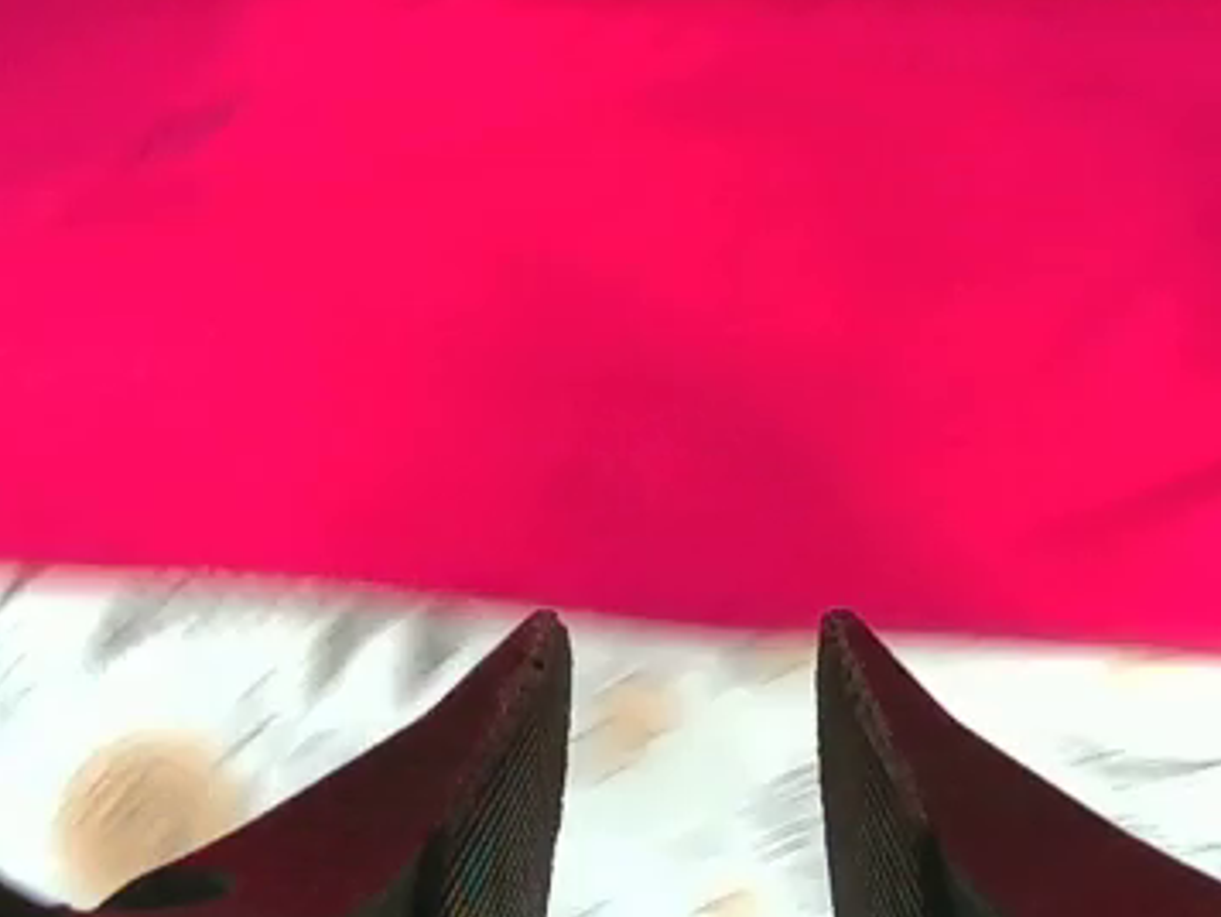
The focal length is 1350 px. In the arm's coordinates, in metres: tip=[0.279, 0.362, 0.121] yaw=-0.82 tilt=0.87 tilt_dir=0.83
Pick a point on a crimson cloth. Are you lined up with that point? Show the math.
Crimson cloth: at (1068, 131)
Spot straight below the gripper: (745, 573)
Offset right in the image ≈ 0.056 m
Offset up in the image ≈ 0.078 m
Image right, in the arm's axes = (cos(yaw), sin(yaw)) = (cos(-0.82), sin(-0.82)) = (0.682, -0.731)
Image up, in the arm's axes = (-sin(yaw), cos(yaw)) = (0.731, 0.682)
Move = offset right × image right + offset up × image up = 0.056 × (0.682, -0.731) + 0.078 × (0.731, 0.682) = (0.095, 0.012) m
Goal = tip + move = (0.279, 0.362) + (0.095, 0.012) = (0.374, 0.374) m
Length of the move = √(0.095² + 0.012²) = 0.096 m
Lined up (within 0.02 m)? 0.096 ≥ 0.02, so no
